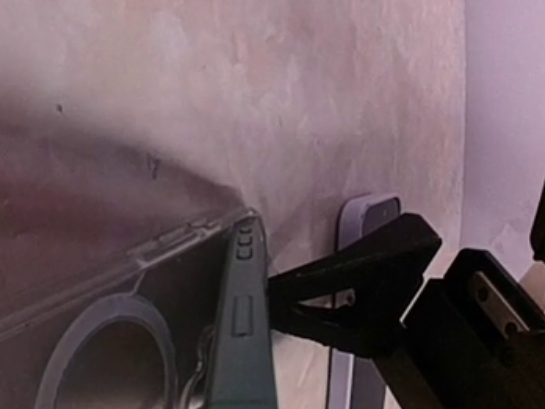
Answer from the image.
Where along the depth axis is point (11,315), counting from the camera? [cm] 10.8
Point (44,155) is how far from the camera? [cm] 11.3
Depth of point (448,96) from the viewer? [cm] 52.3
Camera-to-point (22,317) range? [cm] 11.0
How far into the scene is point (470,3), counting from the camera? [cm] 68.0
